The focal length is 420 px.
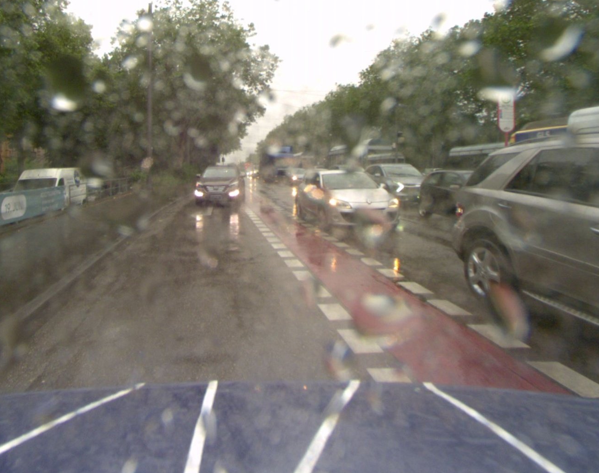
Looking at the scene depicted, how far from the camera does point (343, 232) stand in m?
9.84

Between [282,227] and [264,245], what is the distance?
8.86 ft

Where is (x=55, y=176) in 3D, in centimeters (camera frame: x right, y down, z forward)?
(-1084, -250, 1670)

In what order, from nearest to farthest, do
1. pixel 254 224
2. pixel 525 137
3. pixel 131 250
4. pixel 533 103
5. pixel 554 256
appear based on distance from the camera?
pixel 554 256, pixel 131 250, pixel 254 224, pixel 525 137, pixel 533 103

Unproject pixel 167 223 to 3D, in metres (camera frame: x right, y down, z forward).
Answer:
(-4.04, -0.35, 12.17)

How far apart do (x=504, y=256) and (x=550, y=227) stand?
23.7 inches

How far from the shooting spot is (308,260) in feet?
25.3

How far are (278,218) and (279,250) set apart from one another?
5.08 meters

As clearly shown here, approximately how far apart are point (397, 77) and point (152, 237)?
54.5m

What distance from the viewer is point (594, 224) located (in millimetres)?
3809

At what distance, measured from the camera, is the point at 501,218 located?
15.6 feet

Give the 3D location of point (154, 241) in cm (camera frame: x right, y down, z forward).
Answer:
(-341, 15, 935)

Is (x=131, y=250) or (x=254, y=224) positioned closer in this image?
(x=131, y=250)

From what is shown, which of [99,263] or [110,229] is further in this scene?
[110,229]

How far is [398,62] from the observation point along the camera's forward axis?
63372 millimetres

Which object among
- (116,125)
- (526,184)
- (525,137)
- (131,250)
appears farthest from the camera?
(116,125)

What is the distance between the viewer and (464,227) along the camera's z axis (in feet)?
18.0

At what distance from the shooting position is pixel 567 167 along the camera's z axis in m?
4.28

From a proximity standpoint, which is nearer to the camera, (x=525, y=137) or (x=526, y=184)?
(x=526, y=184)

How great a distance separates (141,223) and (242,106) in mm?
37473

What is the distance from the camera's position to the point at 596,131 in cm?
757

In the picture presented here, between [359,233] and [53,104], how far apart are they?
80.0 feet

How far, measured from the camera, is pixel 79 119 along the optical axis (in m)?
30.4
